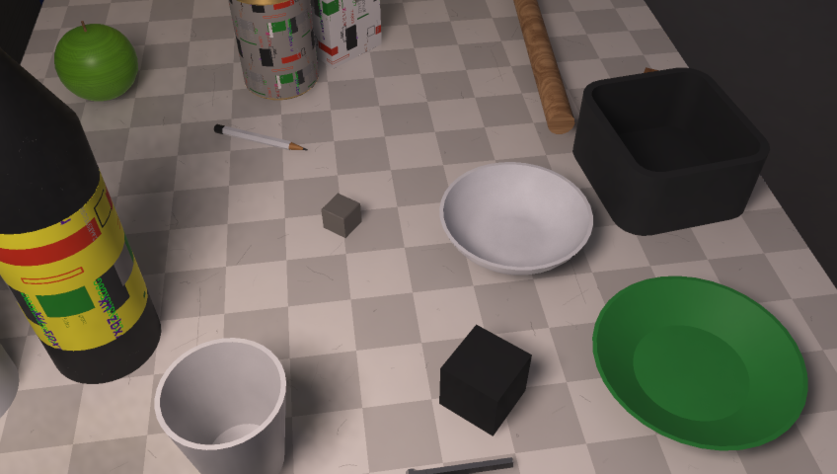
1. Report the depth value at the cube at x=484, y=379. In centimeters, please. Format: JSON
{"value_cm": 48.7}
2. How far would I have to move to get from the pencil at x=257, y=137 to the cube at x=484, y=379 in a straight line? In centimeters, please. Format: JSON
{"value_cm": 34.2}
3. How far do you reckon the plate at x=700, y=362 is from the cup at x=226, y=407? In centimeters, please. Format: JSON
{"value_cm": 32.4}
